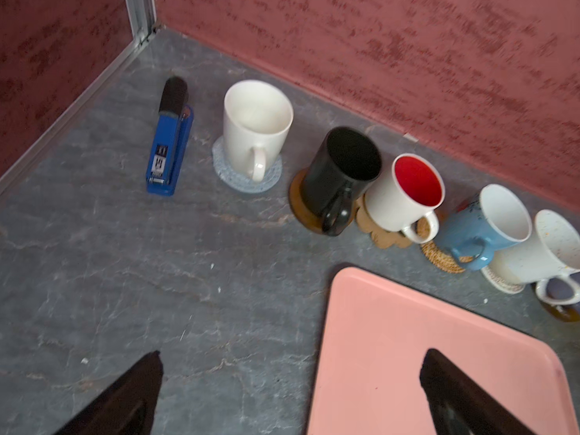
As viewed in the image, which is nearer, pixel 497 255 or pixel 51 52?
pixel 51 52

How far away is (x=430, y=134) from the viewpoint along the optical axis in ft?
1.864

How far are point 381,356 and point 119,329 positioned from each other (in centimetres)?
30.3

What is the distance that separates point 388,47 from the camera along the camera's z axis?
0.451 m

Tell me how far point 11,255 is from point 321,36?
51.6 cm

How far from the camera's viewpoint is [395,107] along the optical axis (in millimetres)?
539

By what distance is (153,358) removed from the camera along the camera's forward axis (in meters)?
0.091

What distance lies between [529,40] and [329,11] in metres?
0.306

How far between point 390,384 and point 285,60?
53.1cm

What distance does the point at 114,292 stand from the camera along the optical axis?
289 mm

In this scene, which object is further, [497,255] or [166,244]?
[497,255]

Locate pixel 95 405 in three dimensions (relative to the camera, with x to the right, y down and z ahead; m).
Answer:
(-0.051, 0.046, 0.070)

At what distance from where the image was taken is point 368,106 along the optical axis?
55.1cm

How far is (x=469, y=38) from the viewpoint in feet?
1.353

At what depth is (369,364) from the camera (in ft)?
1.078

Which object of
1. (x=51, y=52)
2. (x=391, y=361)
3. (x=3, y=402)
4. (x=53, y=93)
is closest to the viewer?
(x=3, y=402)

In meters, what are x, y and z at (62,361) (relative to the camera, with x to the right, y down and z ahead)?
(-0.216, 0.127, 0.253)

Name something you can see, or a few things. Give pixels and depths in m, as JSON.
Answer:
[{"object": "blue stapler", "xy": [167, 147], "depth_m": 0.334}, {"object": "grey table", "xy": [81, 267], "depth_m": 0.290}]
